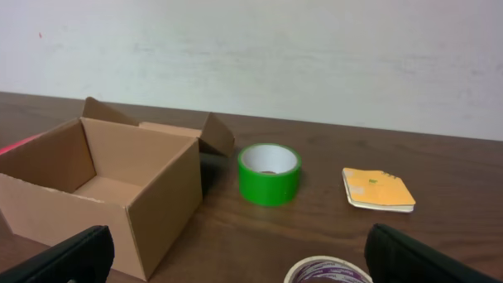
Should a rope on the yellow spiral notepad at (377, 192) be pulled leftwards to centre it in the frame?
Yes
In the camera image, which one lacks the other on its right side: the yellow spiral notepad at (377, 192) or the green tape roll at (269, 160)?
The yellow spiral notepad
